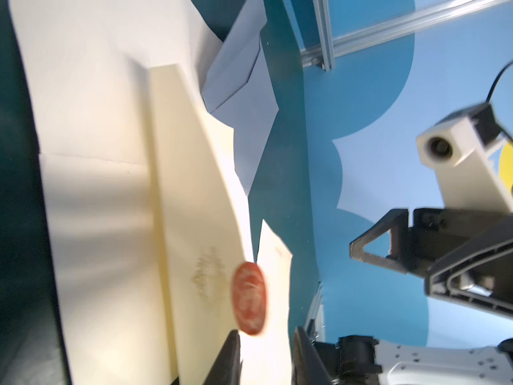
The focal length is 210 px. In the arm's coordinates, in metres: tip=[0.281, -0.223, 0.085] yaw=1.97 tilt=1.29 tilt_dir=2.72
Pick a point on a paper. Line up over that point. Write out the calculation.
Paper: pixel (238, 90)
Spot straight below the gripper: (147, 317)
Gap right in the picture ≈ 0.080 m
Gap up in the picture ≈ 0.204 m
Picture right, in the arm's axes = (cos(yaw), sin(yaw)) = (cos(1.97), sin(1.97)) = (-0.389, 0.921)
Picture up, in the arm's axes = (-sin(yaw), cos(yaw)) = (-0.921, -0.389)
Move = gap right * picture right + gap up * picture up = 0.080 * (-0.389, 0.921) + 0.204 * (-0.921, -0.389) = (-0.219, -0.006) m
Target = tip + move = (0.281, -0.223) + (-0.219, -0.006) = (0.062, -0.229) m
Distance to move = sqrt((-0.219)^2 + (-0.006)^2) = 0.219 m
Lined up before moving (within 0.02 m)? 0.219 >= 0.02, so no
